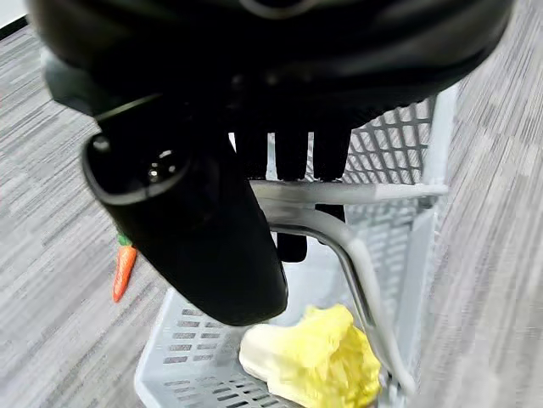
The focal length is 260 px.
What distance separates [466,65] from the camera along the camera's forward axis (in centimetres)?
5.4

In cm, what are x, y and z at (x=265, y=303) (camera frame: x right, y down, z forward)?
(-0.1, 3.1, 8.6)

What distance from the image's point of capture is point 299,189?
97 mm

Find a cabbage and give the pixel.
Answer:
(315, 361)

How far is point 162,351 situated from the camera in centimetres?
29.6

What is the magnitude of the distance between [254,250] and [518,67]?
3.431 ft

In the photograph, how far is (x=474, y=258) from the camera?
0.509m

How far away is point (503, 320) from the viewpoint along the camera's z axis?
45.8 centimetres

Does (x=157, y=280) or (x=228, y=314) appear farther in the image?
(x=157, y=280)

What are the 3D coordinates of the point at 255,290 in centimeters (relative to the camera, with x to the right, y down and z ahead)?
(-0.4, 2.4, 8.0)

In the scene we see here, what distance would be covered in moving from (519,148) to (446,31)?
31.93 inches

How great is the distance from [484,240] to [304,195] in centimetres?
60.8

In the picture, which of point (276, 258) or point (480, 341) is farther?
point (480, 341)

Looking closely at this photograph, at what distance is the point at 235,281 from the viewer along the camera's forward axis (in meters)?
0.074

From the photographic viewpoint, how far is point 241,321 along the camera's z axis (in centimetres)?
9.0

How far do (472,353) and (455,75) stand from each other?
0.566 meters

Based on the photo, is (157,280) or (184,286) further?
(157,280)

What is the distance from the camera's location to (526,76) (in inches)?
27.36
